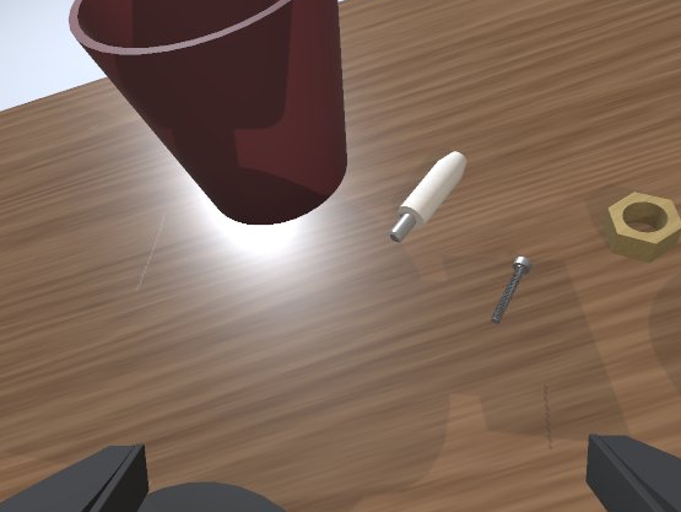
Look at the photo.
Q: Less than 9 centimeters between the lens and the nut at <642, 214>? True or false?
A: False.
Q: Depth estimate for the bolt at <520, 269>, please.
A: 19 centimeters.
Q: Give me the direct distance from the nut at <642, 214> to the bolt at <520, 269>.
A: 5 centimeters.
Q: The plug at <428, 195> — depth?
A: 21 centimeters.
Q: Give the depth of the cup at <231, 82> relative to the camera.
A: 17 centimeters.
Q: How far is the plug at <428, 195> away from pixel <153, 0>?
A: 13 centimeters.
Q: Please tell me the depth of pixel <81, 82> as seen from the camera.
A: 157 centimeters.
Q: Give me the depth of pixel <598, 351>.
A: 17 centimeters.
